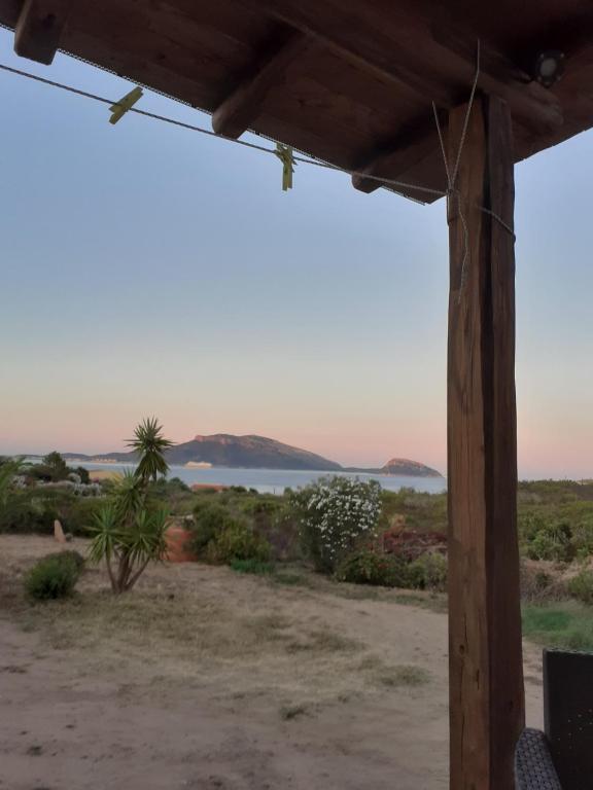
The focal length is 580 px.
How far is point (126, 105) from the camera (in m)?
1.75
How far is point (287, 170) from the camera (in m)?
1.97
